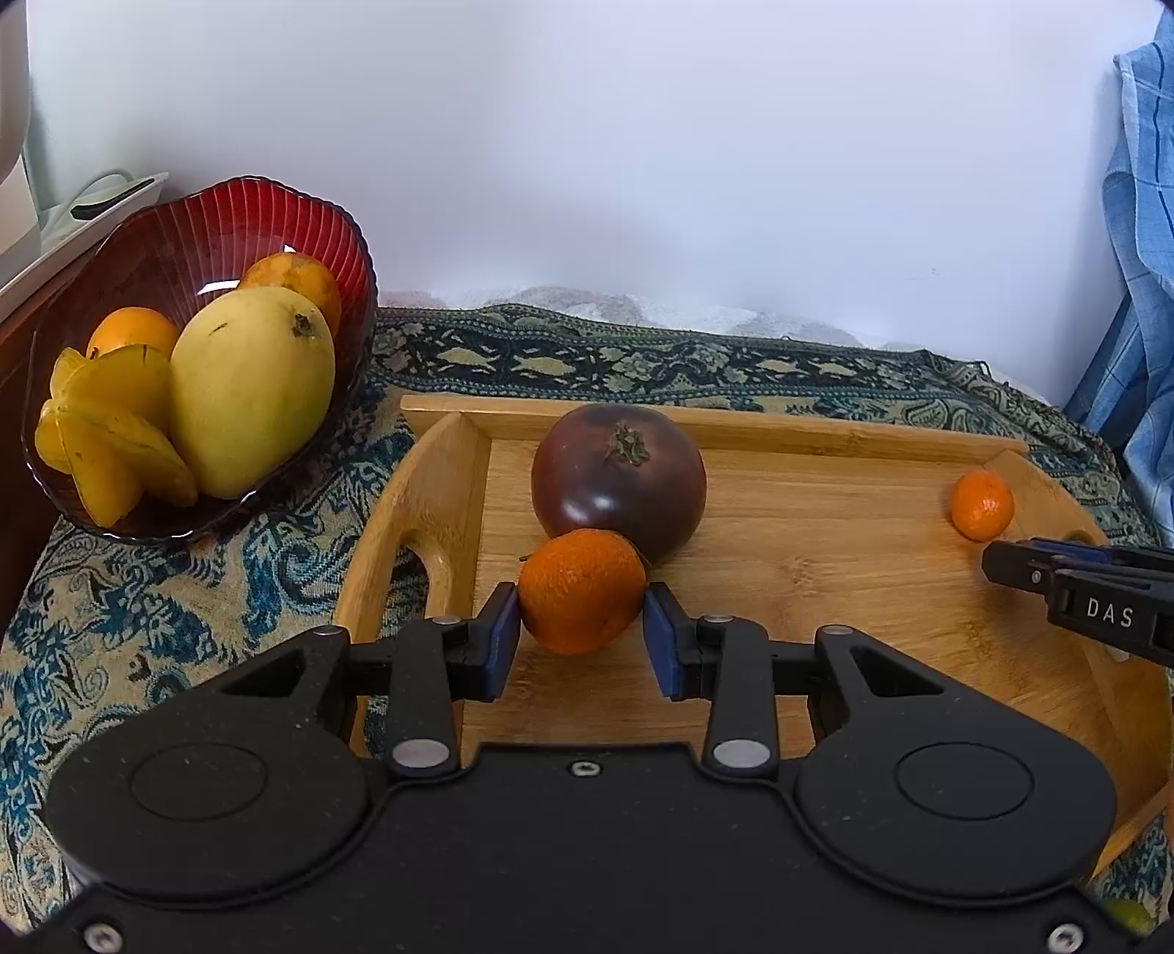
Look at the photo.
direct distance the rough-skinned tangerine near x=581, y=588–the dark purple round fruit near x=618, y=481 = 6 centimeters
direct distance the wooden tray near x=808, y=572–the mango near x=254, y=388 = 23 centimeters
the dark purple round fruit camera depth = 18 centimeters
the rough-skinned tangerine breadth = 4 centimeters
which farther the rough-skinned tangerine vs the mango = The mango
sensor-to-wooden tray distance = 21 centimeters
